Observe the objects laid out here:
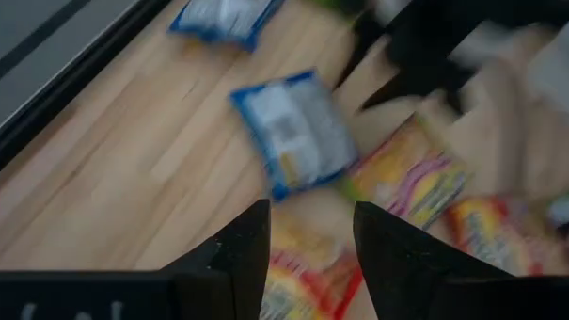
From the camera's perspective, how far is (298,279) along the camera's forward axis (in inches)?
11.31

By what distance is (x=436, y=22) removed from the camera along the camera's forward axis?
259 millimetres

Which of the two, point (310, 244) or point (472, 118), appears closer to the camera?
point (310, 244)

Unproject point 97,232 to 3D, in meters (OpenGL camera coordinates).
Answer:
(-0.193, -0.075, -0.314)

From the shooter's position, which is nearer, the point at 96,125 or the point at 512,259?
the point at 512,259

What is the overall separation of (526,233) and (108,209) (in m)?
0.45

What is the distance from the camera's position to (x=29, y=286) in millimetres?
34

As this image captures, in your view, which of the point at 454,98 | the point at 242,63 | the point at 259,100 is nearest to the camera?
the point at 454,98

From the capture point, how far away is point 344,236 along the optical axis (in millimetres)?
339

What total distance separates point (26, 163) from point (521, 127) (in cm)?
61.8

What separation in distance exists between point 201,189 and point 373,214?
27.9cm

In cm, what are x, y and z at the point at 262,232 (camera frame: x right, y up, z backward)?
(-0.6, -2.1, -8.6)

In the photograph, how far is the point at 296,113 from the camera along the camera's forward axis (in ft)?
1.12

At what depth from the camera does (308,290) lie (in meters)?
0.28

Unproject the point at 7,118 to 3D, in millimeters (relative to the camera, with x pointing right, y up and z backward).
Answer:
(-298, 45, -329)

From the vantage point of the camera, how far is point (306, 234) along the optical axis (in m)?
0.31

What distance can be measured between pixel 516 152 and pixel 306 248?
32.1cm

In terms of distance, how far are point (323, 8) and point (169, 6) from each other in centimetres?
22.2

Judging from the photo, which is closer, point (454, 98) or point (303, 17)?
point (454, 98)

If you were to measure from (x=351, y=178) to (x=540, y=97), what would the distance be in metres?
0.33

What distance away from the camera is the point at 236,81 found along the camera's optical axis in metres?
0.40

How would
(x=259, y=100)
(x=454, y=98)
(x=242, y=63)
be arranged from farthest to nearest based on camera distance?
1. (x=242, y=63)
2. (x=259, y=100)
3. (x=454, y=98)

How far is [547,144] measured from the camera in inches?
16.07
